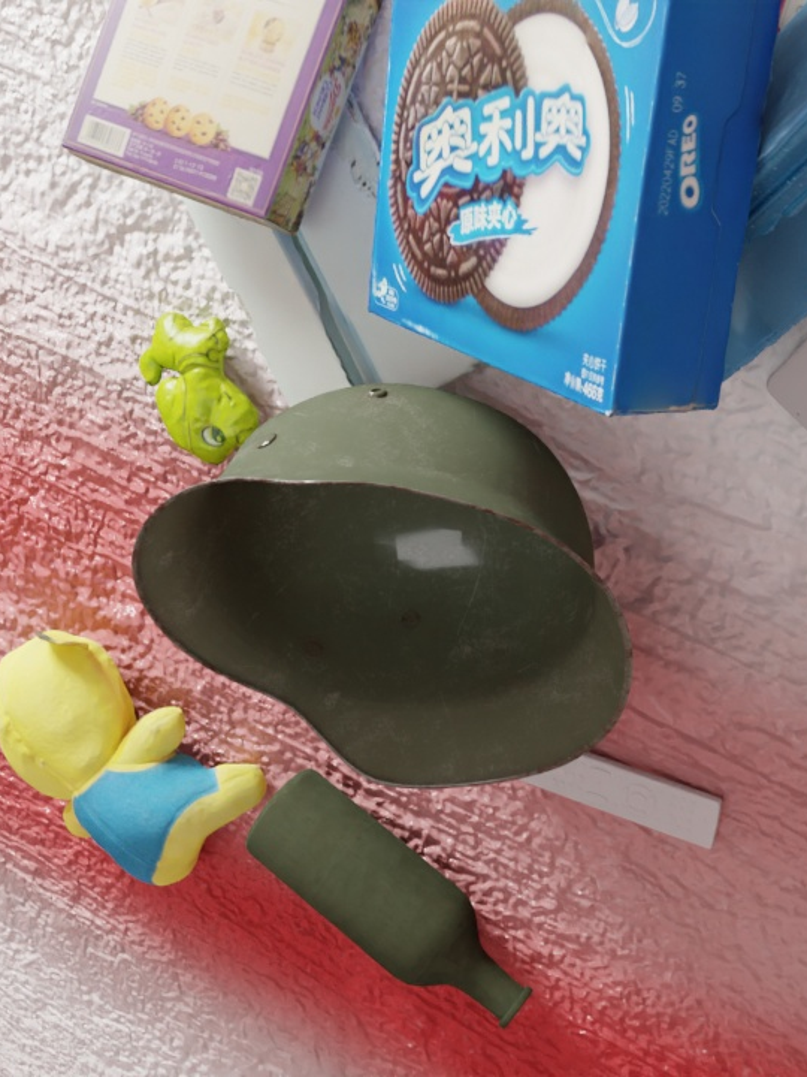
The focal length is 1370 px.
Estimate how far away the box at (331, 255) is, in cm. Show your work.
Edges: (344, 112), (473, 370)
True size across the line of sight ≈ 16.7 cm
Apparent size = √((473 - 344)² + (370 - 112)²) = 288 px
Distance from the camera = focal length × true size / apparent size = 1370 × 16.7 / 288 = 79.4 cm
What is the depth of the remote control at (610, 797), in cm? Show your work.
Edges: (524, 779), (712, 844)
True size across the line of sight ≈ 11.9 cm
Apparent size = √((712 - 524)² + (844 - 779)²) = 199 px
Distance from the camera = focal length × true size / apparent size = 1370 × 11.9 / 199 = 81.9 cm
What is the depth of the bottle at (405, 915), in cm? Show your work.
Edges: (268, 801), (518, 1012)
True size across the line of sight ≈ 21.5 cm
Apparent size = √((518 - 268)² + (1012 - 801)²) = 327 px
Distance from the camera = focal length × true size / apparent size = 1370 × 21.5 / 327 = 90.1 cm
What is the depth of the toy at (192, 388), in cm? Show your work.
Edges: (165, 312), (224, 462)
True size across the line of sight ≈ 10.1 cm
Apparent size = √((224 - 165)² + (462 - 312)²) = 161 px
Distance from the camera = focal length × true size / apparent size = 1370 × 10.1 / 161 = 85.9 cm
